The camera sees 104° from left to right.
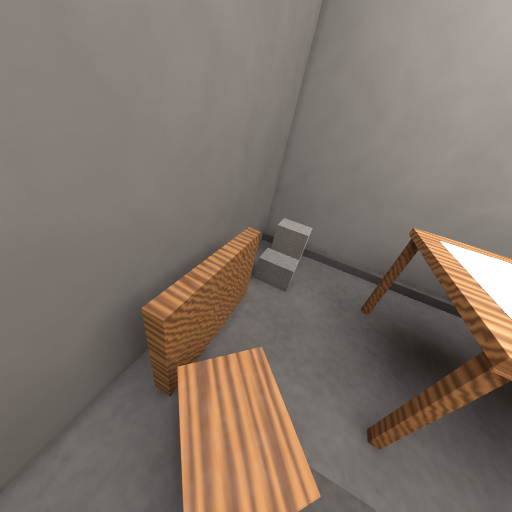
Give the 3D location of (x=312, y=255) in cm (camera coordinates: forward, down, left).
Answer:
(217.1, -0.5, -62.1)

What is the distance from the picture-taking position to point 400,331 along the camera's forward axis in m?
1.54

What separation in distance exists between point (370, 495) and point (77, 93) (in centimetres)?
157.9

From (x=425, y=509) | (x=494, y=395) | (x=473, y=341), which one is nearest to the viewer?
(x=425, y=509)

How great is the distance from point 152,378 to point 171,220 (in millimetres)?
762

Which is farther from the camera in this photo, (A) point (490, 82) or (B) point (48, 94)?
(A) point (490, 82)

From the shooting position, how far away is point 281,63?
1196mm

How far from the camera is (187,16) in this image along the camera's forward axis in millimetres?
582

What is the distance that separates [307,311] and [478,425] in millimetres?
1053

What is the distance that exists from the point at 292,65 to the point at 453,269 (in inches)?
61.59

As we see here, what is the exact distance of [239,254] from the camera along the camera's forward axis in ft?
3.37

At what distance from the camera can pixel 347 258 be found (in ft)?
6.96

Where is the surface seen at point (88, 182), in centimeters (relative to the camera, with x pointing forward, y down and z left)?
(51.4, -19.1, 43.6)

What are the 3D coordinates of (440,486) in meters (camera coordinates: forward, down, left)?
(0.838, 0.978, -0.783)

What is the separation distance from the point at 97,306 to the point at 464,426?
73.11 inches

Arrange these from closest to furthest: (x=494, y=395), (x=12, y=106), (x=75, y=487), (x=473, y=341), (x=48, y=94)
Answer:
(x=12, y=106), (x=48, y=94), (x=75, y=487), (x=494, y=395), (x=473, y=341)

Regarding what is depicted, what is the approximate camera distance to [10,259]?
1.426ft

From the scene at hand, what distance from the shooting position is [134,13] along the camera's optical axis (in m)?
0.47

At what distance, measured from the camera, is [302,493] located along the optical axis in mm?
540

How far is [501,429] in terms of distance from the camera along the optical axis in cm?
108.3

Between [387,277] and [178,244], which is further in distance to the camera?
[387,277]

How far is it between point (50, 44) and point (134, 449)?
3.924 feet

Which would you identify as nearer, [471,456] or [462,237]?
[471,456]
